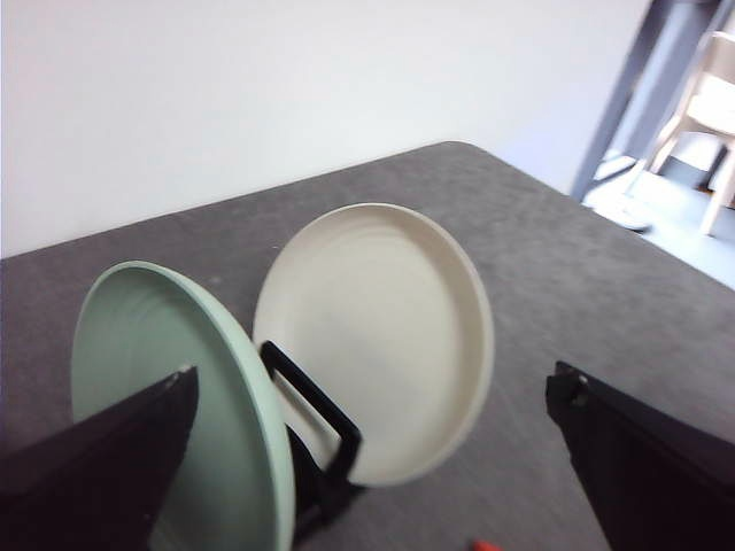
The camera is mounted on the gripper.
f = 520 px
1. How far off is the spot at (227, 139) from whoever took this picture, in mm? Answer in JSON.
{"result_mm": 639}
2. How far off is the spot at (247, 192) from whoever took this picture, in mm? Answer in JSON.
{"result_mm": 708}
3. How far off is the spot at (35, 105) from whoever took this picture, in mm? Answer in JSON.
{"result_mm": 473}
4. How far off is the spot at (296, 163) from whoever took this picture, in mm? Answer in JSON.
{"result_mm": 743}
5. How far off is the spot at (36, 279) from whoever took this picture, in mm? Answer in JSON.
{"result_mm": 522}
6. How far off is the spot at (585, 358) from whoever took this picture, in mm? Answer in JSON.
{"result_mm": 566}
